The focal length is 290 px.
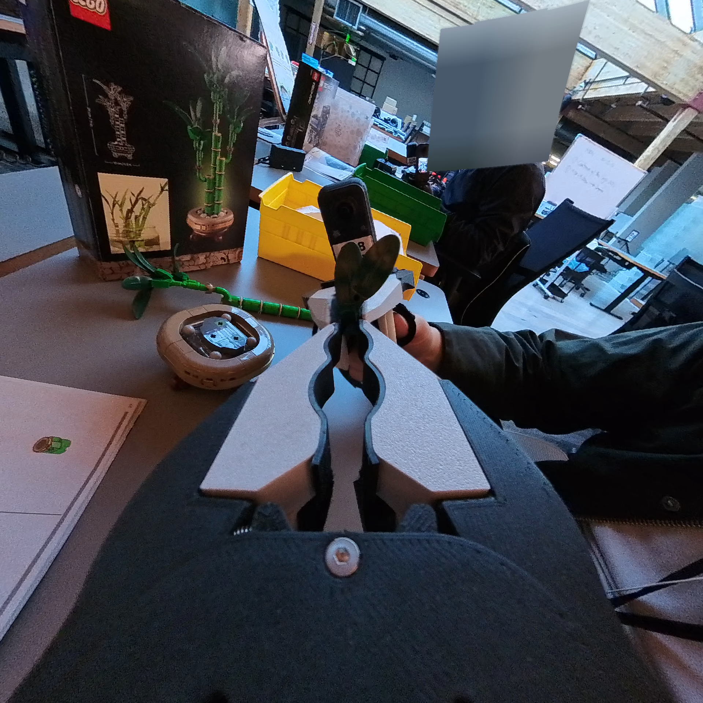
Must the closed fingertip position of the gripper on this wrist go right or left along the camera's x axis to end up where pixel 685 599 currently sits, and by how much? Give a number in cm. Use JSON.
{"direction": "right", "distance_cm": 27.6}

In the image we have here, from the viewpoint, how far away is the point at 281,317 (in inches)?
16.69

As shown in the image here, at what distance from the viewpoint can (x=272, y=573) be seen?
4.8 centimetres

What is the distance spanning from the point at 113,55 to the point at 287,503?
1.244 ft

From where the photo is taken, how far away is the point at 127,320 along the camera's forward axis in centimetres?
31.9

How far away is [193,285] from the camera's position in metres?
0.355

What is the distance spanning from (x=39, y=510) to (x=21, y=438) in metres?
0.061

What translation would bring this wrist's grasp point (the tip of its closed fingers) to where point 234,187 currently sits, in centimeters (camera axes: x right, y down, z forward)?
(-15.7, -20.6, 24.4)

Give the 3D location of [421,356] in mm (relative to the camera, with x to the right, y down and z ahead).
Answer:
(74, 5, 310)

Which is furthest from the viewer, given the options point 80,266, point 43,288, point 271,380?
point 80,266

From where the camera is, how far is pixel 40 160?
170.4 cm

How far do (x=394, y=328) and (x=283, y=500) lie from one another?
153mm

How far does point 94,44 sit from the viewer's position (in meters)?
0.235

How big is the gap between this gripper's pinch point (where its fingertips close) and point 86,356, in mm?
274

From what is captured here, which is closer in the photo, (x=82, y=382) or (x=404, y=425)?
(x=404, y=425)

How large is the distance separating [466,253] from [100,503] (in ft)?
3.672

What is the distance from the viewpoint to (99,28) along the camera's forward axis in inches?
9.12

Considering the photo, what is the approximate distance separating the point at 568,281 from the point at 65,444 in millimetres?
5104

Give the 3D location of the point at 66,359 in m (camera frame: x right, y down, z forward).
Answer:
(-0.256, 0.007, 0.265)

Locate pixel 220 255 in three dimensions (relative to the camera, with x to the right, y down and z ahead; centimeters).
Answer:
(-19.7, -14.4, 44.4)

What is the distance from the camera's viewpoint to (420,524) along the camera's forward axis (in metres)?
0.057

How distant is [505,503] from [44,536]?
25.9 cm

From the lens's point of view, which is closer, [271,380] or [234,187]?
[271,380]

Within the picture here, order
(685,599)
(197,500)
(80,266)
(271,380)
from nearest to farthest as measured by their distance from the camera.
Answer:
1. (197,500)
2. (271,380)
3. (685,599)
4. (80,266)

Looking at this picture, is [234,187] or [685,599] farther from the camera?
[234,187]

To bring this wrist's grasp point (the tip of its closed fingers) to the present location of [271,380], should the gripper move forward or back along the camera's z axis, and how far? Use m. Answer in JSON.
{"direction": "back", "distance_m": 0.057}

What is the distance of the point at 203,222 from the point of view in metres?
0.393
